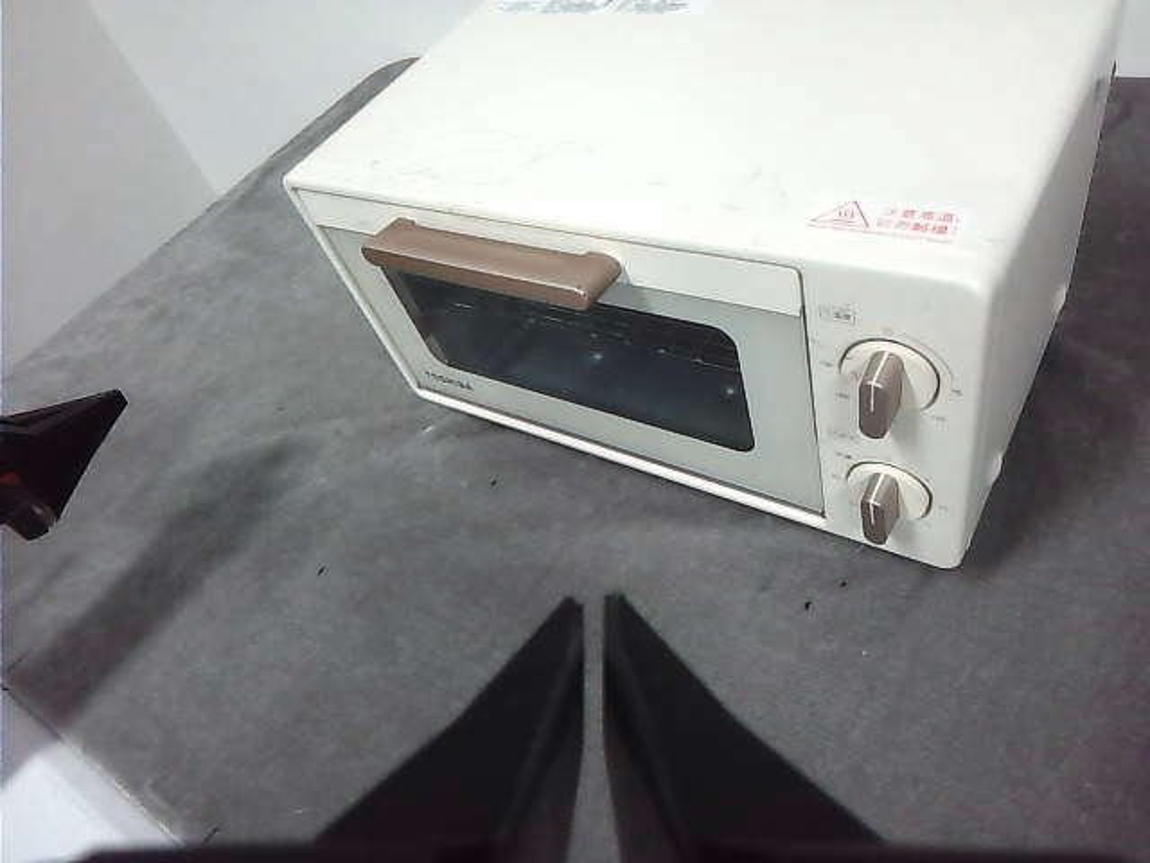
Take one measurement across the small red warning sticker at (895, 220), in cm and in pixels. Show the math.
Actual size ≈ 4.8 cm
Endpoints: (819, 215), (960, 226)
Size in the image = √((960 − 819)² + (226 − 215)²) = 141 px
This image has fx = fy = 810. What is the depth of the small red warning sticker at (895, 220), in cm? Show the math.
Distance = focal length × actual size / size in the image = 810 × 4.8 / 141 = 27.6 cm
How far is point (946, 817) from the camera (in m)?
0.341
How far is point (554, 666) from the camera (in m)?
0.097
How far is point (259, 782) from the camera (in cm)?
43.6
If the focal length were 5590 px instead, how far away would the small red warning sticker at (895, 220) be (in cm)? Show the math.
Distance = focal length × actual size / size in the image = 5590 × 4.8 / 141 = 190.3 cm
